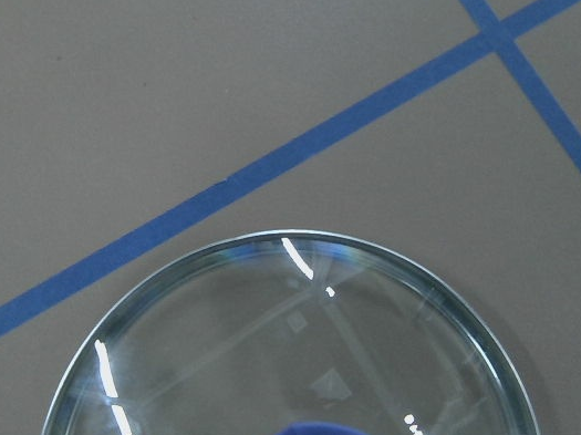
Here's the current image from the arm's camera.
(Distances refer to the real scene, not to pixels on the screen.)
The direct distance between point [313, 375] and point [578, 328] works out to 10.7 cm.
The direct distance between point [123, 309] and point [336, 95] works out to 12.2 cm.
The direct distance between point [349, 360] and point [23, 172] works out to 14.7 cm.
